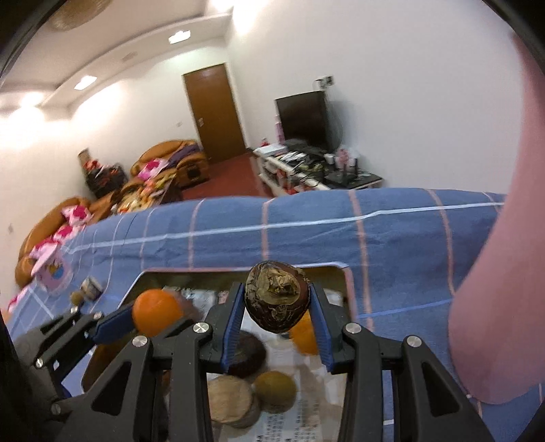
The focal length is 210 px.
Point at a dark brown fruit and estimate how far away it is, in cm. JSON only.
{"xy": [278, 296], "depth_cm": 10.5}
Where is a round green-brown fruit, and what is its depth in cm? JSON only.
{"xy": [276, 391], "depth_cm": 10.0}
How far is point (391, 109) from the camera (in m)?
0.821
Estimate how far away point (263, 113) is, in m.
2.622
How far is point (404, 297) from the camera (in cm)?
15.1
